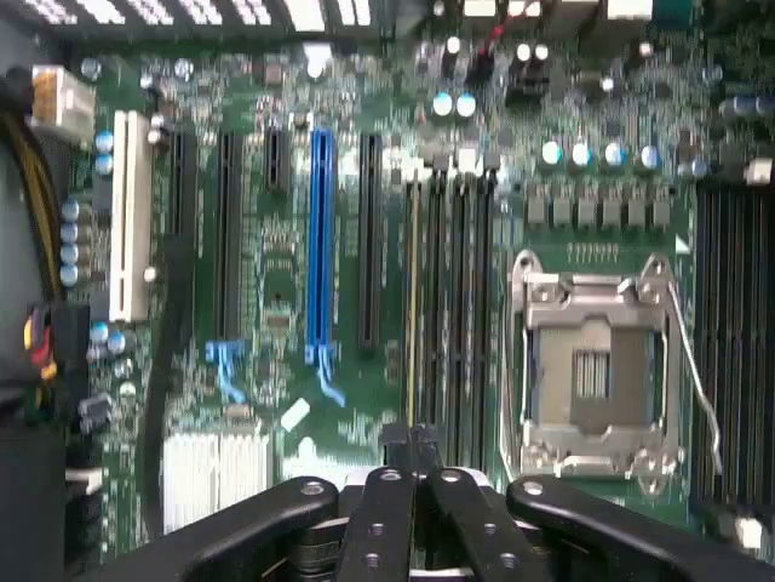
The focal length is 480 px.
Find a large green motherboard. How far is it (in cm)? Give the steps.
Position in the image: (574, 178)
Endpoints: (150, 302), (692, 284)
Size in pixels = sqrt((692 - 150)^2 + (302 - 284)^2) = 542 px
Actual size: about 23.4 cm
Distance from the camera = focal length * actual size / size in pixels = 480 * 23.4 / 542 = 20.7 cm
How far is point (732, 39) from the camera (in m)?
0.203
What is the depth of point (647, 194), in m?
0.202
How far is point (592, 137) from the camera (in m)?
0.203
